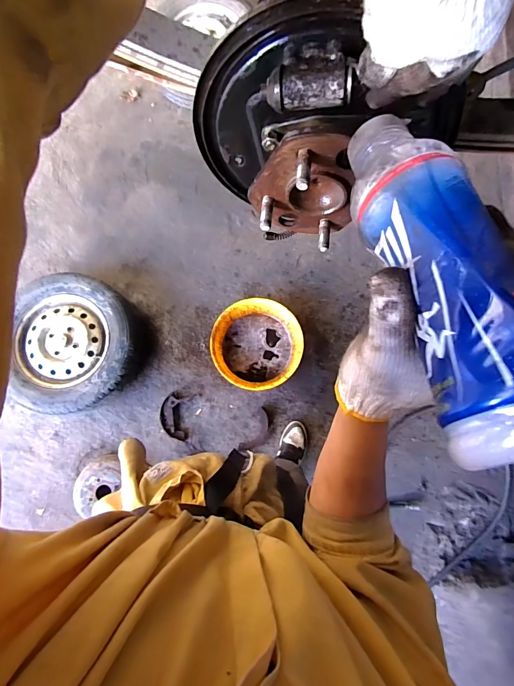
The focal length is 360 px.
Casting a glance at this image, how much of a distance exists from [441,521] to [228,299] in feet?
3.996

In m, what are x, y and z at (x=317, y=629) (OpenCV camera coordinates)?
(0.035, 0.166, 0.207)

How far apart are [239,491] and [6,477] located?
1387mm

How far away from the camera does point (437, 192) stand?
0.184 m

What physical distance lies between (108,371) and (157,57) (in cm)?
112.7

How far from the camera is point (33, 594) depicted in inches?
6.75

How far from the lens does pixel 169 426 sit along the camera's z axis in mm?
1418

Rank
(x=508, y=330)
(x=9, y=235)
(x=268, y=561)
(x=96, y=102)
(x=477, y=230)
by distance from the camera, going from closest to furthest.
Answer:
(x=9, y=235), (x=508, y=330), (x=477, y=230), (x=268, y=561), (x=96, y=102)

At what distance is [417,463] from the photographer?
141.4 centimetres

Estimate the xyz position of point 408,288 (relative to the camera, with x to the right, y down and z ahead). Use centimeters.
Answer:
(7.9, -2.8, 18.6)

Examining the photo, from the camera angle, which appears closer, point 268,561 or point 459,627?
point 268,561

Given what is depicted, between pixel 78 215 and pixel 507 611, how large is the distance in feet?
7.609

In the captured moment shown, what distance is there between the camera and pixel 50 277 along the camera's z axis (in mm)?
1421

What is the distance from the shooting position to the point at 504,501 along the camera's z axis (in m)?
1.364

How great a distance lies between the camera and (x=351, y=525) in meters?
0.339

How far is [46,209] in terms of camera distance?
1.752 metres

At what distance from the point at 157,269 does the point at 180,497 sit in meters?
1.306

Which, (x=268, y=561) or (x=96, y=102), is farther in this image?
(x=96, y=102)

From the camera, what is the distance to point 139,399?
1476 mm

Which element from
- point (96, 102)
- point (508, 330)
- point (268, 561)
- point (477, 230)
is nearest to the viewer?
point (508, 330)

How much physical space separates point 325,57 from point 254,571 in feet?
1.257

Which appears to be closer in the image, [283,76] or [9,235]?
[9,235]

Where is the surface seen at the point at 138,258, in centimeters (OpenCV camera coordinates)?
(-53.0, -37.9, 160.1)
